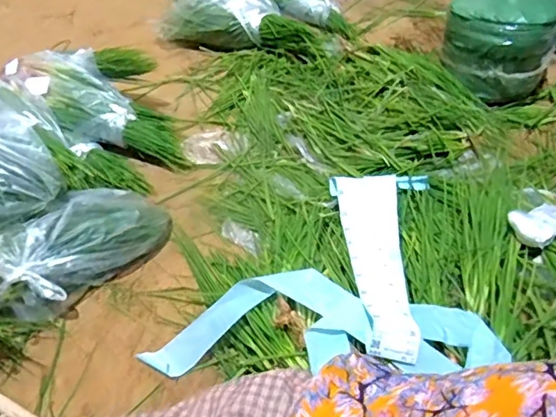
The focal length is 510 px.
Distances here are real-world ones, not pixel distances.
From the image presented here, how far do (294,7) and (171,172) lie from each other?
0.870 meters

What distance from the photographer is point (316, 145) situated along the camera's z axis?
52.69 inches

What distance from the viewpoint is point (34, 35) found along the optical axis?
6.156ft

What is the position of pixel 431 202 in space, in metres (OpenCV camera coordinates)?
(0.340, -0.013, 1.140)

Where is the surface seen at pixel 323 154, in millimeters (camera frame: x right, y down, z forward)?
(115, -137, 1311)

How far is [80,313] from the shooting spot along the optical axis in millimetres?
1063

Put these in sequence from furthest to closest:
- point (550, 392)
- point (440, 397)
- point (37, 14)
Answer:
point (37, 14)
point (440, 397)
point (550, 392)

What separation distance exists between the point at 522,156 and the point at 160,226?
2.891 ft

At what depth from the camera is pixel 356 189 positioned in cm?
113.8

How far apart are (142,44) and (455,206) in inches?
47.71

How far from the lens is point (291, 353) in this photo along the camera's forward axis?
0.838 m

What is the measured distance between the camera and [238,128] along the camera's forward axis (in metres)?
1.429

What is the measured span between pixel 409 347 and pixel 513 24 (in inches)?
36.52

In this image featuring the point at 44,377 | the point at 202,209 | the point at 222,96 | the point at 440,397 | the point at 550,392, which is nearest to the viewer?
the point at 550,392

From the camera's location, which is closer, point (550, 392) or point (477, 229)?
point (550, 392)

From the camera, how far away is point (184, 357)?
96.8cm

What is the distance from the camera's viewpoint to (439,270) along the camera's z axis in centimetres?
102.9

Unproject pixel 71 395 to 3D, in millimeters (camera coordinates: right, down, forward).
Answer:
(-381, 345, 942)

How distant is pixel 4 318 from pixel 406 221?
833 millimetres

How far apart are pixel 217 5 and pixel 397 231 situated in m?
1.022

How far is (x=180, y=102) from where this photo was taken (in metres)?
1.552

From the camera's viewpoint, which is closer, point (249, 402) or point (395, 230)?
point (249, 402)

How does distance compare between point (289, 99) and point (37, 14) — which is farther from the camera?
point (37, 14)
